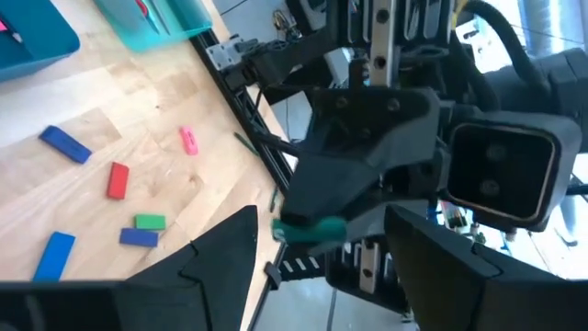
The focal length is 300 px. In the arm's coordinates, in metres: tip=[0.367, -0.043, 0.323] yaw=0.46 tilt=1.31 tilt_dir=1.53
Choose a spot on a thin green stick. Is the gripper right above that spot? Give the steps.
Thin green stick: at (308, 228)
Going straight down, the gripper lands at: (323, 220)
Gap right in the picture ≈ -0.009 m
Gap up in the picture ≈ -0.007 m
Picture right, in the arm's axes = (cos(yaw), sin(yaw)) = (cos(0.46), sin(0.46)) = (0.896, 0.444)
Picture up, in the arm's axes = (-sin(yaw), cos(yaw)) = (-0.444, 0.896)
Move = gap right × picture right + gap up × picture up = -0.009 × (0.896, 0.444) + (-0.007) × (-0.444, 0.896) = (-0.005, -0.010) m
Goal = tip + move = (0.367, -0.043) + (-0.005, -0.010) = (0.362, -0.053) m
Distance to move = √((-0.005)² + (-0.010)²) = 0.011 m
Lined up (within 0.02 m)? 0.011 < 0.02, so yes
